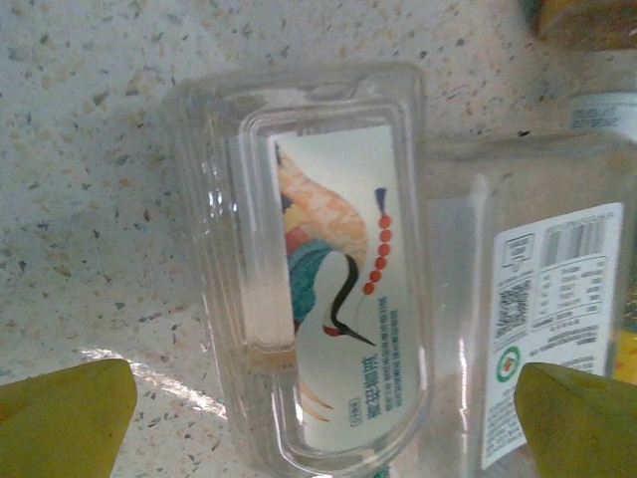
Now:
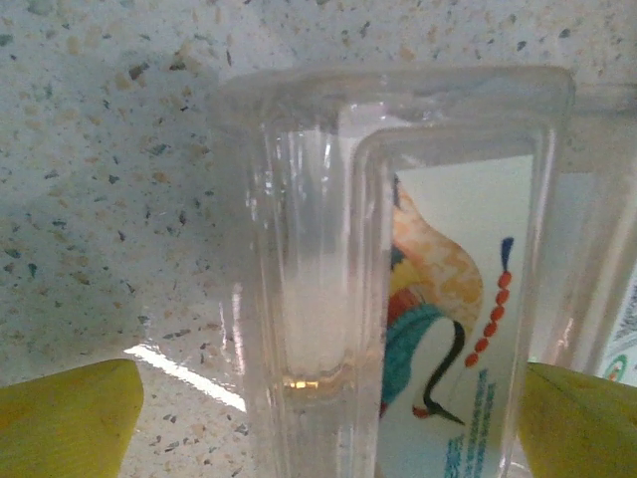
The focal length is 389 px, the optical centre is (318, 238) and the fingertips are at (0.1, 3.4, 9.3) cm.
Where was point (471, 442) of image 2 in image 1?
[384, 362]
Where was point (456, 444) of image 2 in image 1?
[370, 363]
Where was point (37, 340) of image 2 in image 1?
[28, 326]
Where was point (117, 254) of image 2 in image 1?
[93, 249]
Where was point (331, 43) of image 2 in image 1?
[257, 64]
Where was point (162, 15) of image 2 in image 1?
[116, 53]
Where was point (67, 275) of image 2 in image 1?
[51, 269]
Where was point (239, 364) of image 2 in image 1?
[209, 342]
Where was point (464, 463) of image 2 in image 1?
[382, 381]
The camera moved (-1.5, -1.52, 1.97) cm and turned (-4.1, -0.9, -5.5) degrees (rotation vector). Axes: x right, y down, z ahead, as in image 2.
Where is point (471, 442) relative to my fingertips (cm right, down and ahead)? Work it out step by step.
Match in image 1: (384, 362)
Lens distortion: small
Corrected for the turn = (384, 362) rotated by (4.1, 0.9, 5.5) degrees = (378, 338)
Shift in y = 338 - 442 = -104 px
Pixels from centre = 338 - 238 = 100 px
Depth = (focal length × move down - pixels from centre × move ahead) / shift = (389 × (-1.52) - 100 × 1.97) / (-104) = (-591.28 - 197) / (-104) = -788.28 / (-104) = 7.6 cm
Right of the camera = (x - centre x) × depth / focal length = (471 - 318) × 7.6 / 389 = 3.0 cm
Down from the camera = (y - centre y) × depth / focal length = (442 - 238) × 7.6 / 389 = 4.0 cm
From the fingertips = (right, down, depth) - fingertips = (3.0, 4.0, 7.6) - (0.1, 3.4, 9.3) = (2.9, 0.6, -1.7) cm
Is that point where the fingertips would close? maybe
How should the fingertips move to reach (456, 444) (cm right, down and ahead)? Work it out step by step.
Match in image 1: (370, 363)
Lens distortion: small
Corrected for the turn = (370, 363) rotated by (4.1, 0.9, 5.5) degrees = (364, 338)
Shift in y = 338 - 444 = -106 px
Pixels from centre = 338 - 238 = 100 px
Depth = (focal length × move down - pixels from centre × move ahead) / shift = (389 × (-1.52) - 100 × 1.97) / (-106) = (-591.28 - 197) / (-106) = -788.28 / (-106) = 7.4 cm
Right of the camera = (x - centre x) × depth / focal length = (456 - 318) × 7.4 / 389 = 2.6 cm
Down from the camera = (y - centre y) × depth / focal length = (444 - 238) × 7.4 / 389 = 3.9 cm
From the fingertips = (right, down, depth) - fingertips = (2.6, 3.9, 7.4) - (0.1, 3.4, 9.3) = (2.5, 0.5, -1.9) cm
Is that point where the fingertips would close? maybe
